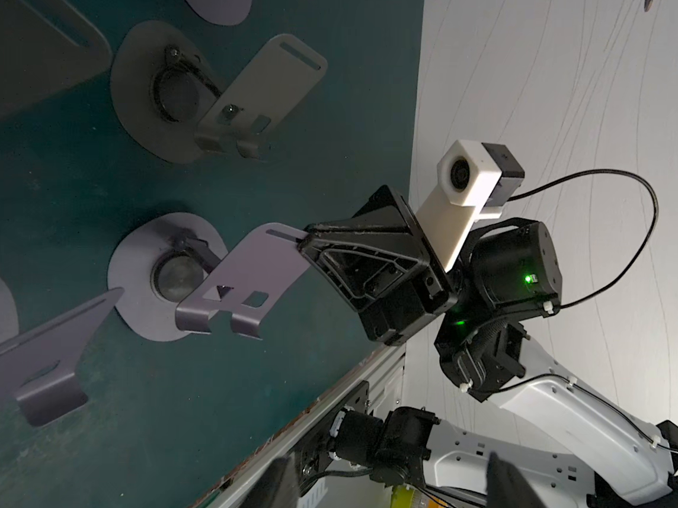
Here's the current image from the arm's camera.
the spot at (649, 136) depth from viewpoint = 0.593 m
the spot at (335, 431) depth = 0.554 m
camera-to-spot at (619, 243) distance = 0.629 m
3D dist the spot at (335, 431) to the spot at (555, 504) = 0.284 m
